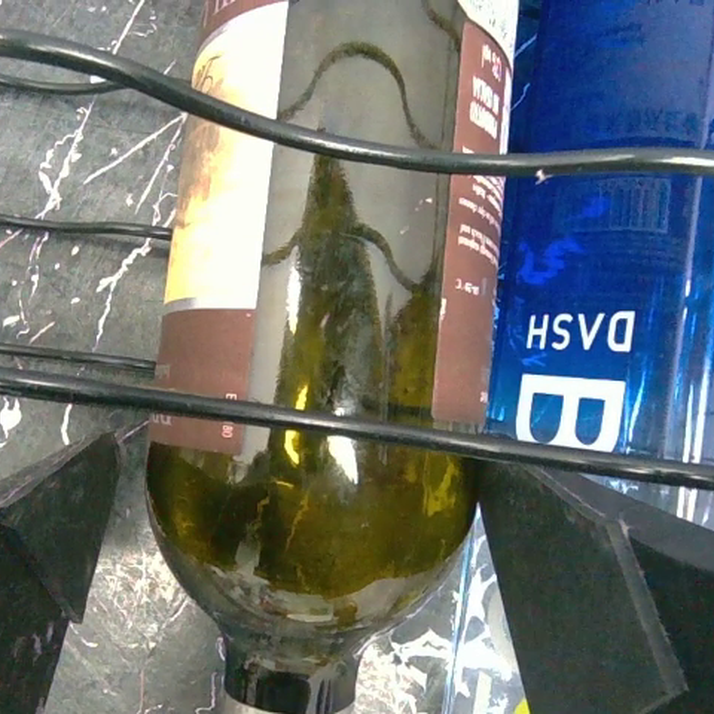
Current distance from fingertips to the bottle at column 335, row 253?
About 5.2 centimetres.
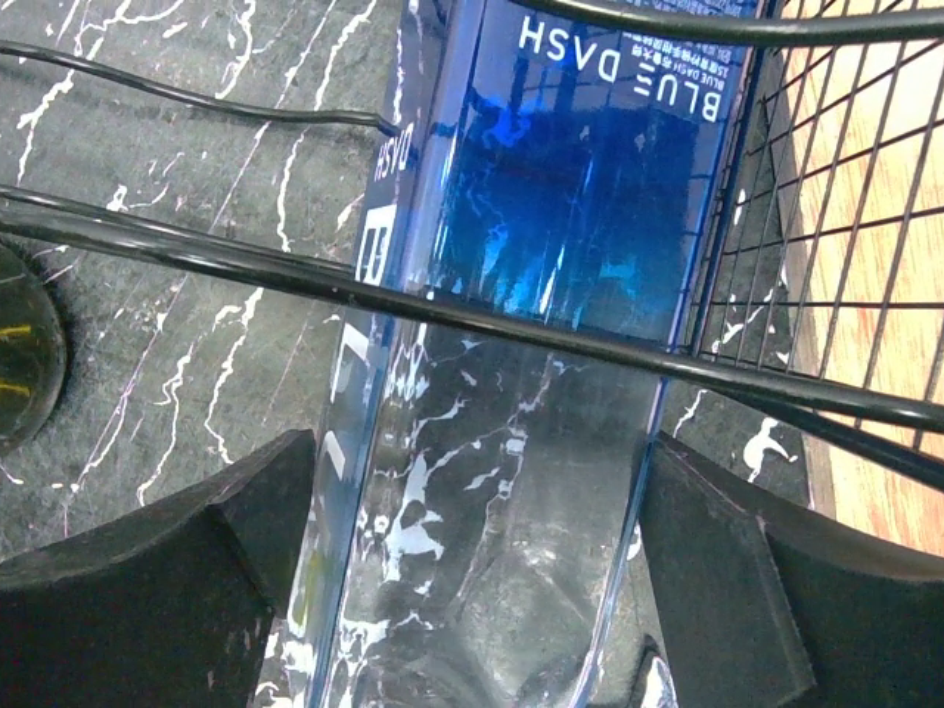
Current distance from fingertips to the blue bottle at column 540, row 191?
About 6.3 centimetres.
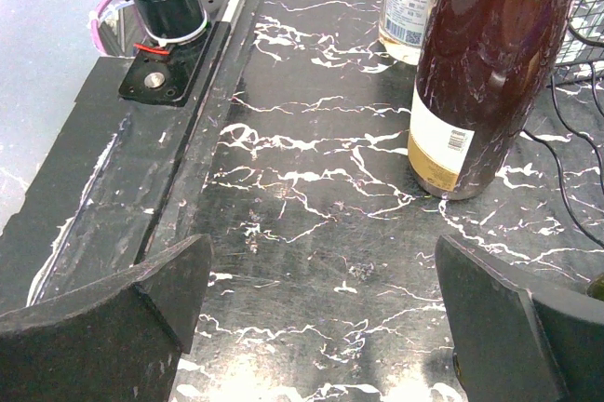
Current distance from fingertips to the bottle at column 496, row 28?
About 13.9 centimetres.
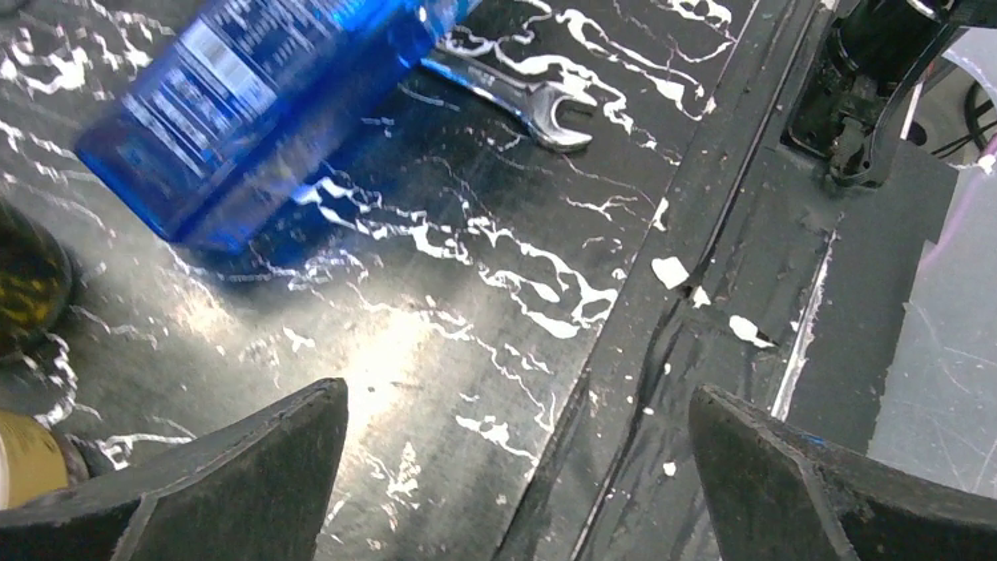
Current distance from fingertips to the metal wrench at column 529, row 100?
About 24.1 centimetres.
